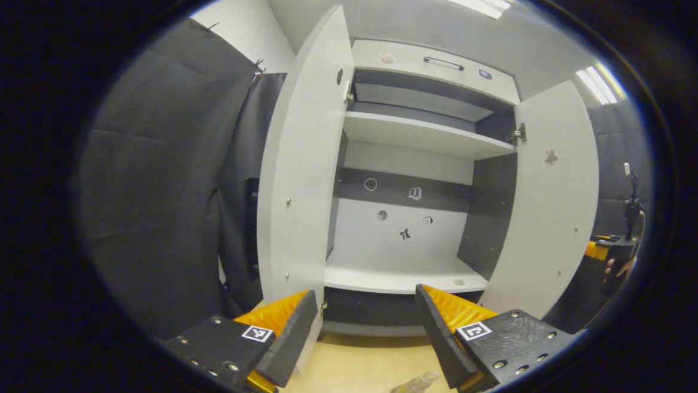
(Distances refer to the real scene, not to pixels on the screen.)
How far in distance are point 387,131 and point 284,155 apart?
0.412 meters

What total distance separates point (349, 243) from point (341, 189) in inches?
9.11

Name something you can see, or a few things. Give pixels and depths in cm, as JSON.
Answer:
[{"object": "white cabinet", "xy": [413, 131], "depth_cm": 46.6}]

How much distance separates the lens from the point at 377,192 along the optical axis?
0.683 m

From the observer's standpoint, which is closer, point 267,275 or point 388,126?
point 267,275

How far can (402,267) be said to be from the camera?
56.9 centimetres

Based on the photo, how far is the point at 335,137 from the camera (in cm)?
36.4

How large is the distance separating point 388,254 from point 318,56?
27.55 inches

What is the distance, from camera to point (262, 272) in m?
0.167

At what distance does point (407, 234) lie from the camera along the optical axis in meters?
0.675

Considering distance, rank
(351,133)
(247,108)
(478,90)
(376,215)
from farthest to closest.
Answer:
1. (247,108)
2. (376,215)
3. (351,133)
4. (478,90)

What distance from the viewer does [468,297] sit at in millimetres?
467

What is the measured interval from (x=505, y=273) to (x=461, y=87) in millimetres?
586

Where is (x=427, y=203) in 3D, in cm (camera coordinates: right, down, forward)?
(28.7, 2.8, 66.2)

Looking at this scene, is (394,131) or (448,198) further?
(448,198)

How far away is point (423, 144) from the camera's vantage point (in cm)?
57.8

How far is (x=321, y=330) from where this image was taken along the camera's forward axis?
1.501 feet

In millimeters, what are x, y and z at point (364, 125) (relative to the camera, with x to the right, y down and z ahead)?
(40, -218, 486)
